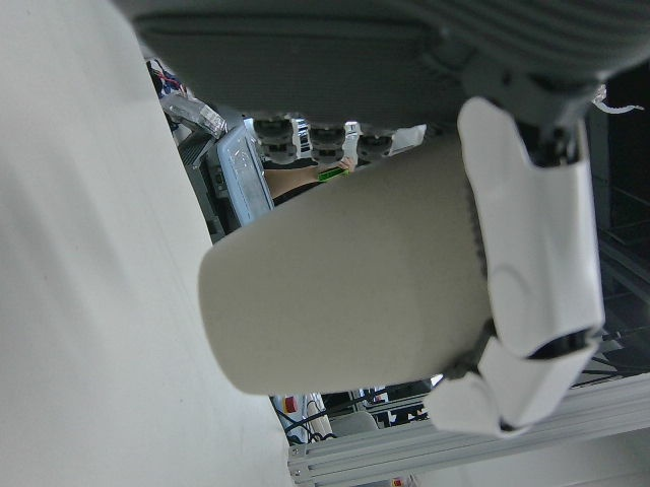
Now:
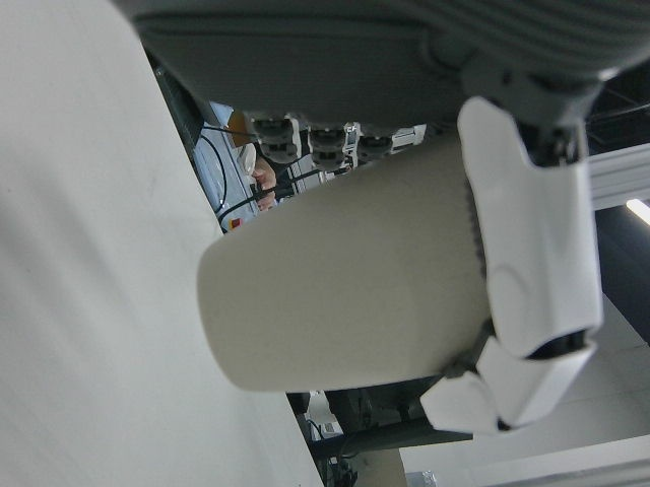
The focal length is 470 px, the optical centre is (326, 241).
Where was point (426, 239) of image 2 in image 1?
moved
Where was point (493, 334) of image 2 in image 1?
on the gripper
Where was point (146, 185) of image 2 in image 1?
[239, 442]
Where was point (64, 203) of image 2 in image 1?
out of view
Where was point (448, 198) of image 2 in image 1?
moved
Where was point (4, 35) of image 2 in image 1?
[157, 384]
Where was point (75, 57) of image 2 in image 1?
[195, 357]
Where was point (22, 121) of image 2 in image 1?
[168, 459]
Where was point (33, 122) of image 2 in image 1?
[174, 454]
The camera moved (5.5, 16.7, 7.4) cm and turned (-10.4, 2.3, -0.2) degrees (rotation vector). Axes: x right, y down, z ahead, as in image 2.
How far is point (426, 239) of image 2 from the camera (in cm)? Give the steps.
In image 1: it moved, so can't triangulate
Estimated depth ≈ 10.5 cm
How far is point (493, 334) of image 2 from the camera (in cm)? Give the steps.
In image 1: it moves with the camera, so can't triangulate
Estimated depth ≈ 9.2 cm
